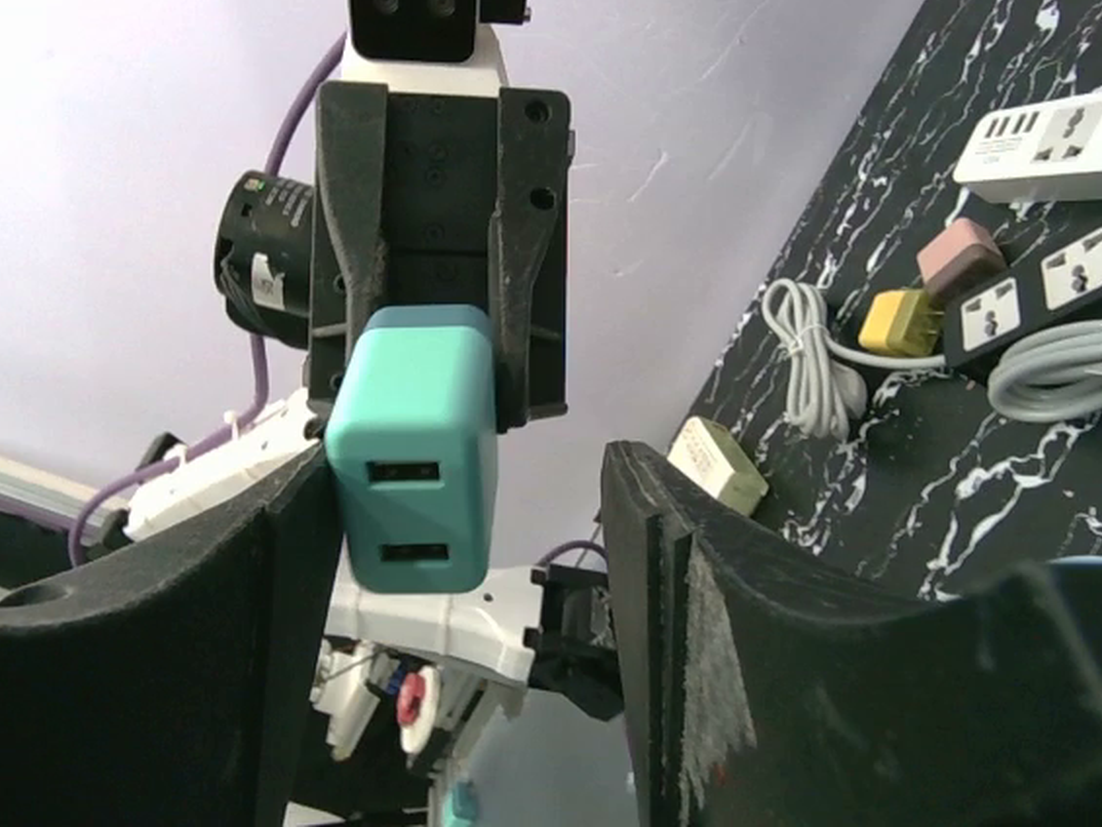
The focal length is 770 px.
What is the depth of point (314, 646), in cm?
12.4
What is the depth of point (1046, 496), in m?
0.38
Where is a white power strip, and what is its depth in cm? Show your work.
Pixel: (1067, 149)
Edge pixels: (1045, 105), (1048, 200)
Size in the image = √((1048 - 1045)² + (200 - 105)²) = 95 px
True size ≈ 5.4 cm
Distance from the camera = focal length × true size / size in the image = 770 × 5.4 / 95 = 43.8 cm
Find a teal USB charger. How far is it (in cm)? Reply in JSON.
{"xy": [412, 422], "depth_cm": 12.8}
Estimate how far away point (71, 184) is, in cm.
70.1
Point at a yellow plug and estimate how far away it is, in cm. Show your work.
Pixel: (902, 324)
Edge pixels: (901, 291), (901, 355)
Size in the image = 355 - 291 = 64 px
True size ≈ 4.3 cm
Distance from the camera = focal length × true size / size in the image = 770 × 4.3 / 64 = 51.7 cm
